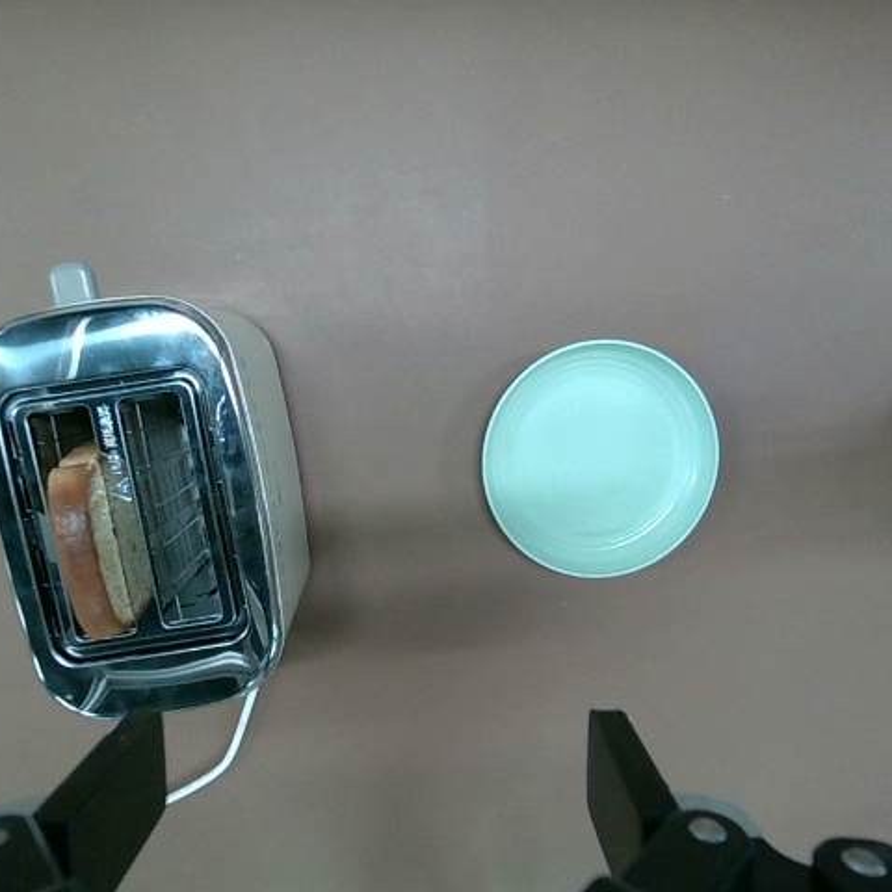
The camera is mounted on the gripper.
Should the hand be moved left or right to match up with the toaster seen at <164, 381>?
Left
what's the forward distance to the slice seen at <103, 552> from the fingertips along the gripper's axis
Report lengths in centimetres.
21.7cm
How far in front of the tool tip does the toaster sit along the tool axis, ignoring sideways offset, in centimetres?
25.0cm
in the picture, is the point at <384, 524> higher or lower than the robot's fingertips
Higher
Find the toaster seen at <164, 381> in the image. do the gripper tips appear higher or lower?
Lower
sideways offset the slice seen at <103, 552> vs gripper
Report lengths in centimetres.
16.1cm left
